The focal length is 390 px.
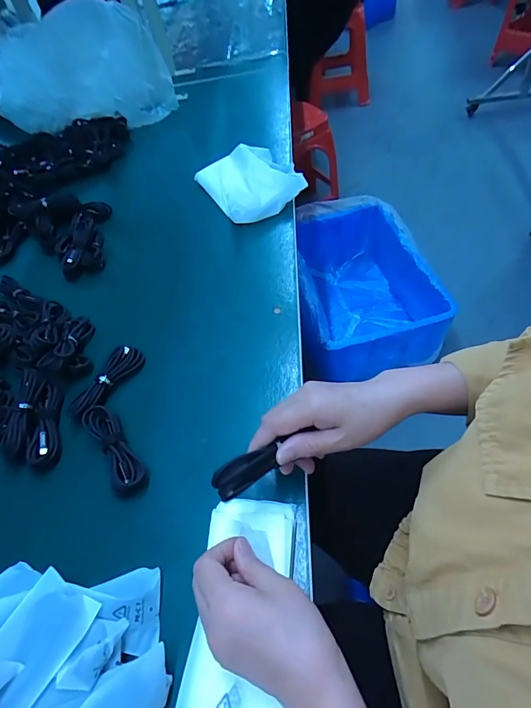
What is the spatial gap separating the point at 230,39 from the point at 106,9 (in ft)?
2.568

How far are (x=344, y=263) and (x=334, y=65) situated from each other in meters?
1.268

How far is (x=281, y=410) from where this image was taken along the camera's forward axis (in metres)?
0.336

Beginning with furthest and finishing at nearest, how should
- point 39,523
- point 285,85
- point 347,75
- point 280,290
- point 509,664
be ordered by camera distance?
point 347,75 > point 285,85 > point 280,290 > point 39,523 > point 509,664

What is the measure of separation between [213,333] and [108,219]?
0.353m

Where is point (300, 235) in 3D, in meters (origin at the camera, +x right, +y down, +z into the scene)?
(0.140, -0.468, 1.527)

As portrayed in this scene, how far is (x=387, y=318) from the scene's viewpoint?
1.459 meters

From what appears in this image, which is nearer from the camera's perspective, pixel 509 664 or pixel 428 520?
pixel 509 664

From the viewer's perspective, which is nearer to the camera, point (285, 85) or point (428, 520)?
point (428, 520)

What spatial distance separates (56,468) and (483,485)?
0.435 metres

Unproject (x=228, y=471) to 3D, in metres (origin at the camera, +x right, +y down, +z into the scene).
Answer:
(-0.030, 0.095, 0.310)

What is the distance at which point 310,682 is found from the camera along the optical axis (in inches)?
9.23

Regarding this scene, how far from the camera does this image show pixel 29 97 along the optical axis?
0.852 metres

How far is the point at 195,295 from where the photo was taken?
598 millimetres

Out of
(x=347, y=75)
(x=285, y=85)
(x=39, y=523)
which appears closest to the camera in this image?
(x=39, y=523)

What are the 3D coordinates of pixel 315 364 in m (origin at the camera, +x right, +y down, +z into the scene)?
(0.148, 0.031, 1.145)

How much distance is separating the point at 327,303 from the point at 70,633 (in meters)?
1.393

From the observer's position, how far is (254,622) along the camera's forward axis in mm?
254

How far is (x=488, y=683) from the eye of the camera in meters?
0.174

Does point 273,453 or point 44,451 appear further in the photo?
point 44,451

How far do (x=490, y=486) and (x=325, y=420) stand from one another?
12.4 cm

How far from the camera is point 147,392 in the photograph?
0.484 meters

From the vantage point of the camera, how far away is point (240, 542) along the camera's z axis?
0.317m
